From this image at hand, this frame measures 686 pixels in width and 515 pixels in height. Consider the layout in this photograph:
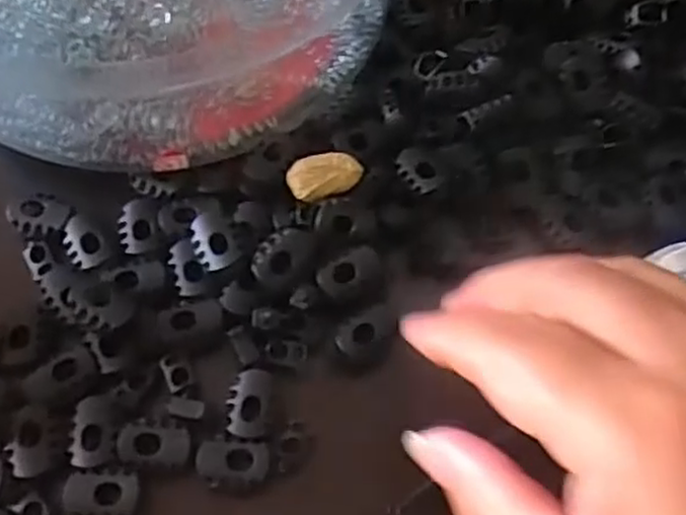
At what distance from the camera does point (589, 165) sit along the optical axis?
268 mm

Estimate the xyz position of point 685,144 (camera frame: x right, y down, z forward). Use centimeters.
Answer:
(12.7, -4.2, 27.5)

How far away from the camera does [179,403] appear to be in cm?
22.7

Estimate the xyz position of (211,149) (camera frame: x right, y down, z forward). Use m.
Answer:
(-0.047, -0.038, 0.258)

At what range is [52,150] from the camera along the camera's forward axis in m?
0.251

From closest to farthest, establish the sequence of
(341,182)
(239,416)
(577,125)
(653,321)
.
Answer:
(653,321), (239,416), (341,182), (577,125)

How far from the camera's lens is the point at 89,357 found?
0.229 metres

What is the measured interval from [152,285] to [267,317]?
4.1cm

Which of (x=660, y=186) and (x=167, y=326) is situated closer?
(x=167, y=326)

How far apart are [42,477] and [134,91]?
12.3cm

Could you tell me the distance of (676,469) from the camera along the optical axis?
134 mm

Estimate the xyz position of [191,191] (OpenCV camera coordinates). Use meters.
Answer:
(-0.054, -0.024, 0.260)

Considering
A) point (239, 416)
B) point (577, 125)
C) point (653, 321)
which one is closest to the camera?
point (653, 321)

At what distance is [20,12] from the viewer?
24.8 centimetres

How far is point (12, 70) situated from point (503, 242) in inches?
6.90

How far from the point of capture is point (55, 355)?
0.231 metres

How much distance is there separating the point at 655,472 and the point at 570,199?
0.149 meters

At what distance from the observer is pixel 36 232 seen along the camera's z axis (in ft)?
0.818

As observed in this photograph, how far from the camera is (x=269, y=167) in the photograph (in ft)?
0.829

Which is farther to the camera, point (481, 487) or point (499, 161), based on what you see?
point (499, 161)

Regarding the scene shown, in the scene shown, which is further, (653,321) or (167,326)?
(167,326)

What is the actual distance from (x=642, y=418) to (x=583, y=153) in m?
0.147
